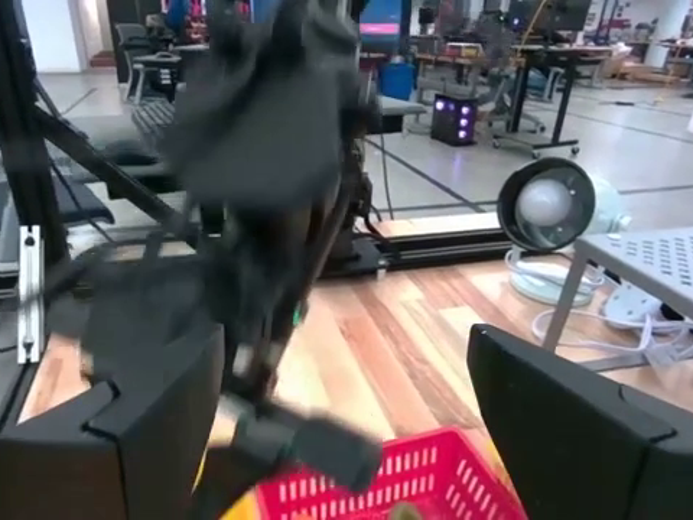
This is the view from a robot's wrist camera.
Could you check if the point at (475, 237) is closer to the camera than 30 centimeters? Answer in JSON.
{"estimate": false}
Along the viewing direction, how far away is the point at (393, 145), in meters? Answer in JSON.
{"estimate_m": 4.820}
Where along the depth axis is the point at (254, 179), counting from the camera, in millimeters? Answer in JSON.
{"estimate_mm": 154}
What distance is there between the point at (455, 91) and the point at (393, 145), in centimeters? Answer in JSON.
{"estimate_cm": 90.1}
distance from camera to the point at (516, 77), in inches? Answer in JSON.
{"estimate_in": 185.7}
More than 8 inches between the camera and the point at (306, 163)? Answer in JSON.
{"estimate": false}
